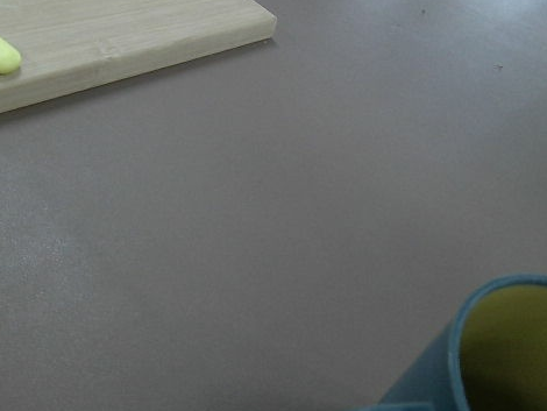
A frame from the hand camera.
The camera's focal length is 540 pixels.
> In the actual world, the point at (288, 167) is how far from the point at (219, 296)?
Looks like 0.103 m.
> Does the point at (219, 296) appear closer to the camera than the point at (28, 35) in this picture? (yes/no)
yes
> Which lies at a shorter distance from the camera: the point at (278, 242) or the point at (89, 333)?
Should be the point at (89, 333).
> distance from the point at (28, 35) to the point at (278, 242)?
0.183 m or so.
> please estimate depth for the point at (478, 199)
Maybe 0.345 m.
